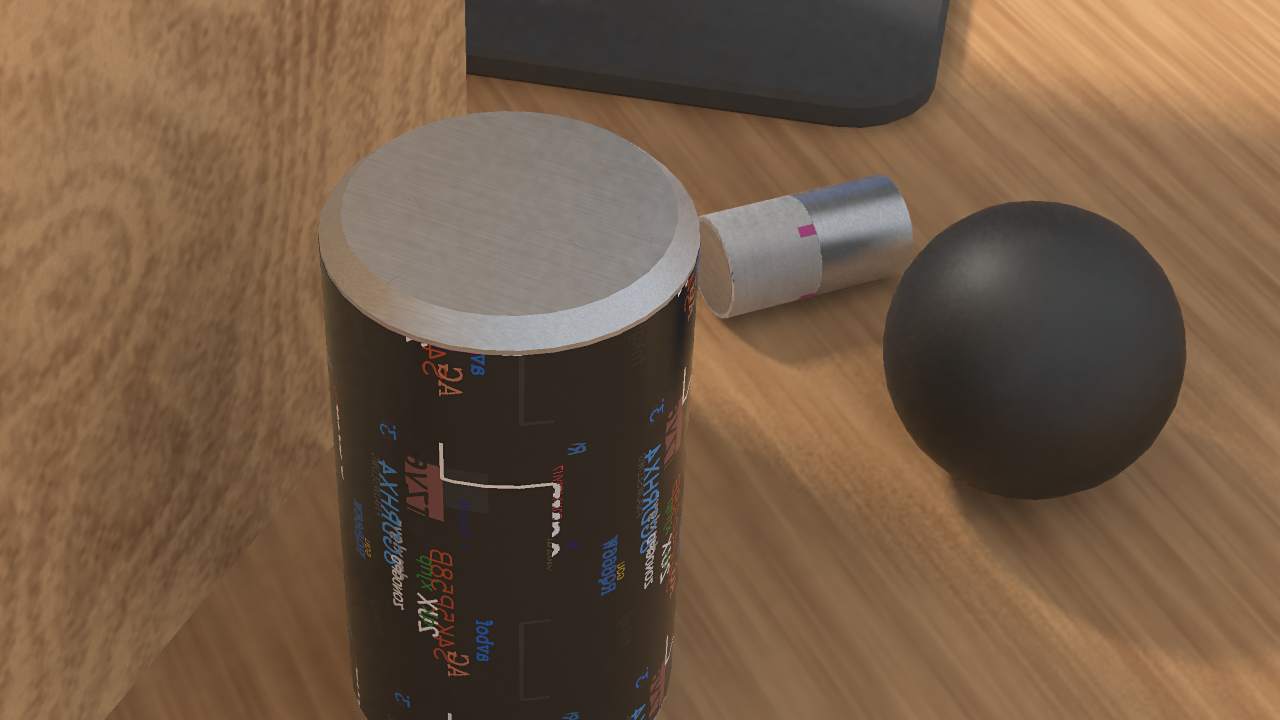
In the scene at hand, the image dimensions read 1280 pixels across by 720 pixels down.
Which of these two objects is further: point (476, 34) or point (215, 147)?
point (476, 34)

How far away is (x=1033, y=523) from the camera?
1.632 feet

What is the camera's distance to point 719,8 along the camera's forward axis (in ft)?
2.091

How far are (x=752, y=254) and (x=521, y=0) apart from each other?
0.476ft

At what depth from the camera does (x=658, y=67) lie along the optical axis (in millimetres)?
613

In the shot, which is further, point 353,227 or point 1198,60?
point 1198,60

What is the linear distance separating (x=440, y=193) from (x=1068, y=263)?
0.150m

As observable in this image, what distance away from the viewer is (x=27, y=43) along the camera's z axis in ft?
1.154

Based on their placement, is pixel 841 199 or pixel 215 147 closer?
pixel 215 147

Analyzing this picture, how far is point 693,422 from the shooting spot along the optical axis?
519 millimetres

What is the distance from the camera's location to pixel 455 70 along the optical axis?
50.8 cm

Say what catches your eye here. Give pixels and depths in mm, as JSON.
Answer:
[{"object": "battery", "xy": [803, 245], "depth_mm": 536}]

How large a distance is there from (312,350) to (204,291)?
0.056m

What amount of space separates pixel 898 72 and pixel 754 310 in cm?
10.9

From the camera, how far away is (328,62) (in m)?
0.449

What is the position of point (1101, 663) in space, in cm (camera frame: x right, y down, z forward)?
(9.8, 6.4, 46.6)

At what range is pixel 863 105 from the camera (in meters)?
0.605

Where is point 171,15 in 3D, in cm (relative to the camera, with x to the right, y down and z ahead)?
(-8.3, -6.1, 38.9)
